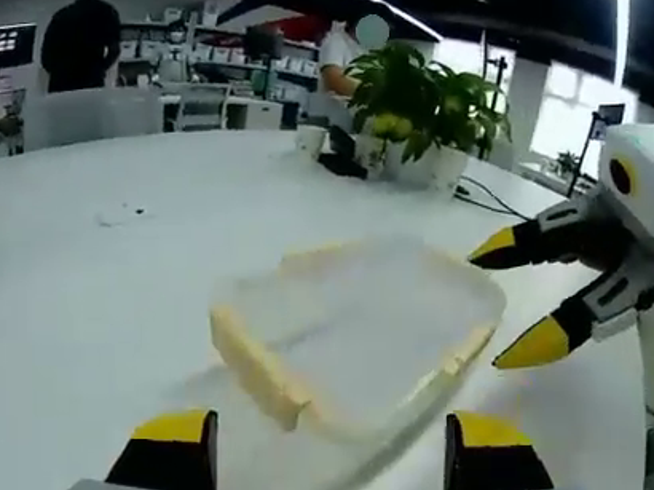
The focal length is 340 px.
### Length of the straight line joining the spot at (x=531, y=131) and the spot at (x=230, y=278)?
A: 600 centimetres B: 124 centimetres C: 273 centimetres D: 56 centimetres
A

### Looking at this photo, what's the depth of the spot at (x=452, y=176)?
A: 139 centimetres B: 284 centimetres C: 68 centimetres
C

### Quick one: the spot at (x=501, y=359) nearer the lens than the spot at (x=287, y=85)?
A: Yes B: No
A

